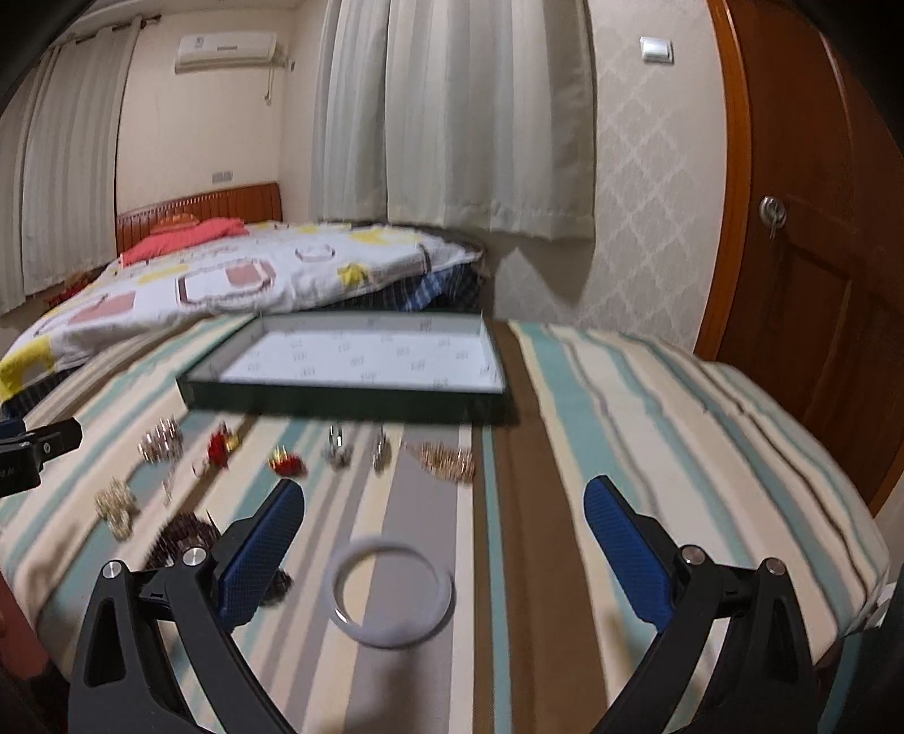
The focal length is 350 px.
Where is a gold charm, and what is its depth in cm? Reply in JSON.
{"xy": [453, 464], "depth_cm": 25.3}
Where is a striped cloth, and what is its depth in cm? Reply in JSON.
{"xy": [544, 638], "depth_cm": 13.8}
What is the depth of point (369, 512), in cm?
21.4
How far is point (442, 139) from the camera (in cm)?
87.8
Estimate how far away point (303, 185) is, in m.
2.033
